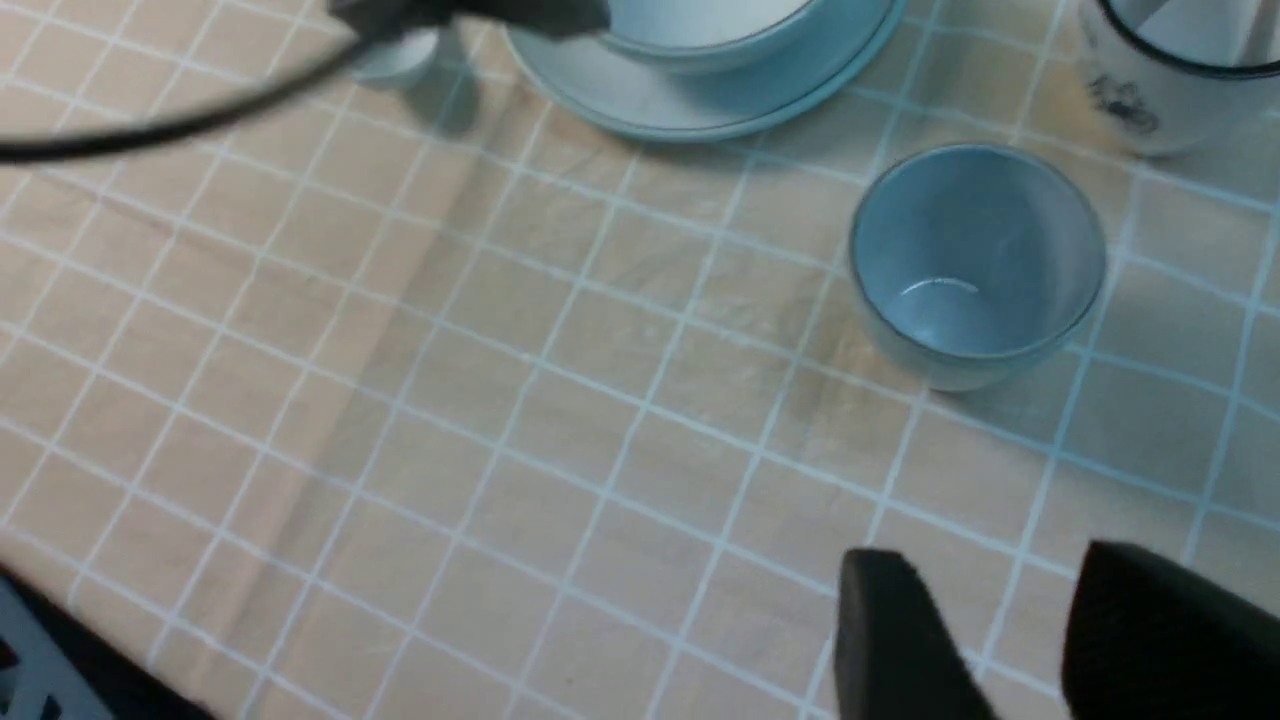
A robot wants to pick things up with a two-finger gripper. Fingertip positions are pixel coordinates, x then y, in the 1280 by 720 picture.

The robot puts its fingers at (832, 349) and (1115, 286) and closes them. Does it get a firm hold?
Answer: Yes

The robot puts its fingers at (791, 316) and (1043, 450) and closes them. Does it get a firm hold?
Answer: No

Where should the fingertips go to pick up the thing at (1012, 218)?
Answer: [[830, 246], [1107, 322]]

